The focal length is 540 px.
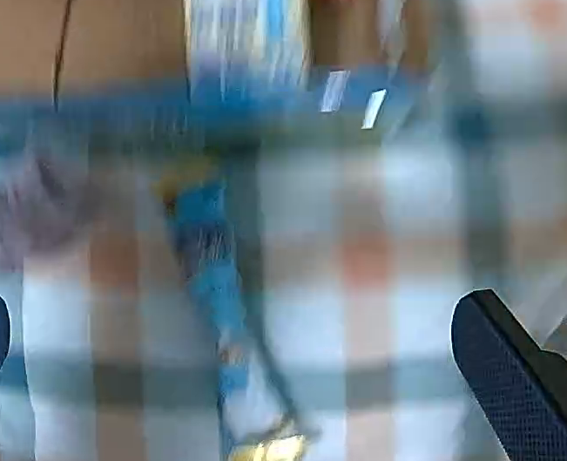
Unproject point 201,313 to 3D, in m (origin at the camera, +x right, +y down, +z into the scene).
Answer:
(-0.046, 0.048, 0.302)

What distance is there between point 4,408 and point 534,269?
13.15 inches

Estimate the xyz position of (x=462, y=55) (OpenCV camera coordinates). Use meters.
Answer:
(0.114, -0.105, 0.313)

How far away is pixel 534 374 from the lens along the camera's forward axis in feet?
0.266

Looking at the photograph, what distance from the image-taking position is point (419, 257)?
0.305 meters

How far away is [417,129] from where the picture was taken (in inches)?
12.18

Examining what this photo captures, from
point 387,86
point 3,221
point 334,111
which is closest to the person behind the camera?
point 387,86

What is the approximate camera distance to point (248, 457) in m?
0.297

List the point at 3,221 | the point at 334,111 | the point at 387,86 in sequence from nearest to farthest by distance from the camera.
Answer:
the point at 387,86 < the point at 334,111 < the point at 3,221

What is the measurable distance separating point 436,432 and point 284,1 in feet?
0.847

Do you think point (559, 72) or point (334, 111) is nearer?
point (334, 111)

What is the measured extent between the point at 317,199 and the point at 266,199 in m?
0.029

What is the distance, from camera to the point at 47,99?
8.31 inches

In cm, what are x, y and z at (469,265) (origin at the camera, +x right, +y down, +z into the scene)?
(11.0, 2.3, 30.4)

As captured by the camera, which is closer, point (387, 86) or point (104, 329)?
point (387, 86)

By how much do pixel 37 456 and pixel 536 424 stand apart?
30.8 cm

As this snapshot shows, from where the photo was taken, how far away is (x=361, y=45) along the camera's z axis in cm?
31.9

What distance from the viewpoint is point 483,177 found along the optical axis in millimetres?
307

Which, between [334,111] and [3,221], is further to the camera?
[3,221]

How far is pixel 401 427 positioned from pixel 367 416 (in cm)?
2.2

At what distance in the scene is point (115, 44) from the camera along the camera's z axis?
0.317 metres

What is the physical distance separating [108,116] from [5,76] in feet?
0.452

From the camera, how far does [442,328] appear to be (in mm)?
303
